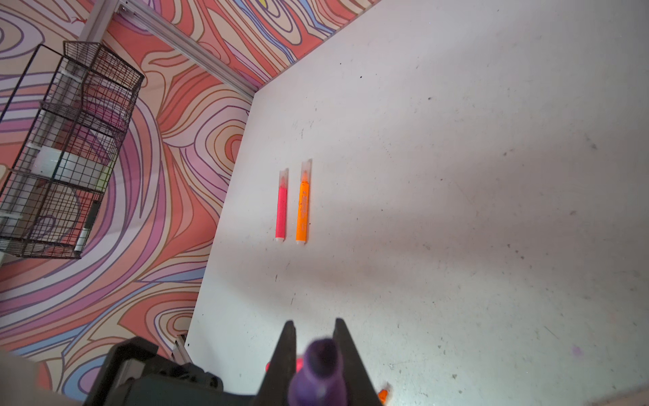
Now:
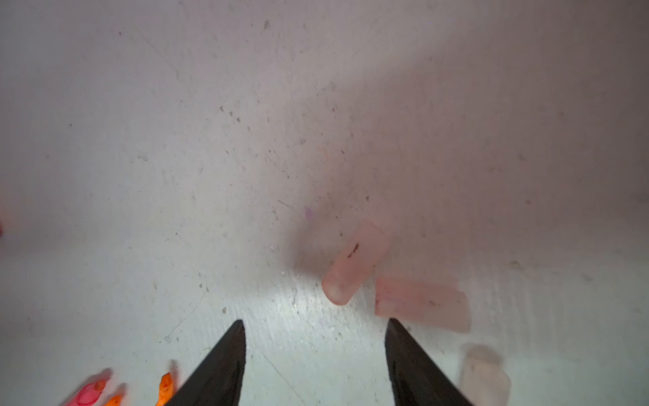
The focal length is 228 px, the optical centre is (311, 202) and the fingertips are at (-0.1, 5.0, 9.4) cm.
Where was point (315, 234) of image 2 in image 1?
[580, 371]
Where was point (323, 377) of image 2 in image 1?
out of view
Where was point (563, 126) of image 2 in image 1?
out of view
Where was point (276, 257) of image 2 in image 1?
[526, 366]
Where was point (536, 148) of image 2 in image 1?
out of view
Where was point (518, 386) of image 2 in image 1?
out of view
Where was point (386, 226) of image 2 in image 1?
out of view
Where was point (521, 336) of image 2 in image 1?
out of view
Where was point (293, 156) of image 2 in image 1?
[572, 303]
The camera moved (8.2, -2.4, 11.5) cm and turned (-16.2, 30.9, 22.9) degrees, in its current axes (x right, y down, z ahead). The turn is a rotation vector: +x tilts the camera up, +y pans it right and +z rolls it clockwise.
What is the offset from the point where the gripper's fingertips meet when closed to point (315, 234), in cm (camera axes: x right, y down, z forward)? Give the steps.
Same point in image 1: (580, 371)
Lens distortion: small
Without the rotation = (580, 371) rotated by (16.2, -30.9, -22.9) degrees = (395, 200)
Disparity in x = 395 - 315 = 80 px
Pixels from centre = 395 - 311 = 84 px
Depth = (focal length * move right - pixels from centre * move ahead) / disparity = (228 * 8.2 - 84 * 11.5) / 80 = (1869.6 - 966) / 80 = 903.6 / 80 = 11.3 cm
Right of the camera = (x - centre x) * depth / focal length = (315 - 311) * 11.3 / 228 = 0.2 cm
Down from the camera = (y - centre y) * depth / focal length = (234 - 202) * 11.3 / 228 = 1.6 cm
From the fingertips = (right, down, depth) - fingertips = (0.2, 1.6, 11.3) - (-0.1, 5.0, 9.4) = (0.3, -3.4, 1.9) cm
Between the fingers? no
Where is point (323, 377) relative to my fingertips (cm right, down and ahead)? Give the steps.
Same point in image 1: out of view, so can't triangulate
Depth ≈ 12.4 cm
Right of the camera ≈ 0.7 cm
Down from the camera ≈ 9.0 cm
From the fingertips = (right, down, depth) - fingertips = (0.7, 9.0, 12.4) - (-0.1, 5.0, 9.4) = (0.8, 4.0, 3.0) cm
Between the fingers? no
